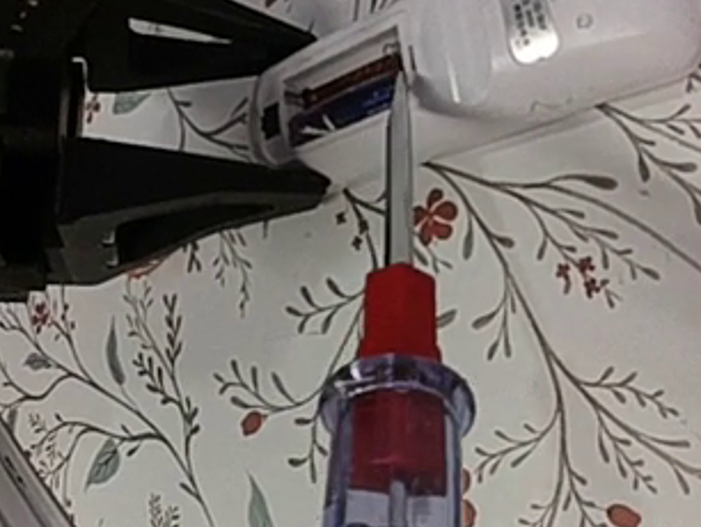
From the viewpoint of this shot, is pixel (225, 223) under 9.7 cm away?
No.

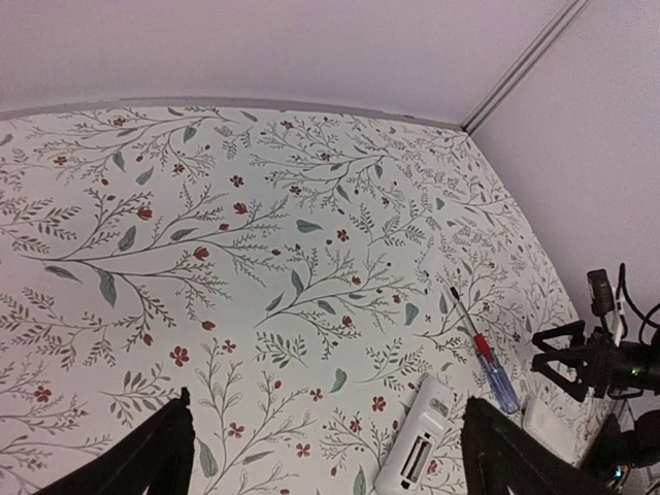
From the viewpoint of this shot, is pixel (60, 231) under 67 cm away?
Yes.

